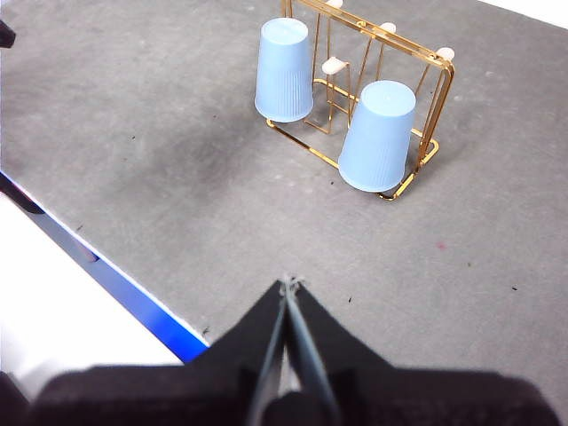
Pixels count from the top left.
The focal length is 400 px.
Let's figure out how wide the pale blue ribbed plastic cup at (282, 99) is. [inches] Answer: Something like 2.6 in.
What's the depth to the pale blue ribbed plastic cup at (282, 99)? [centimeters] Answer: About 50.1 cm from the camera.
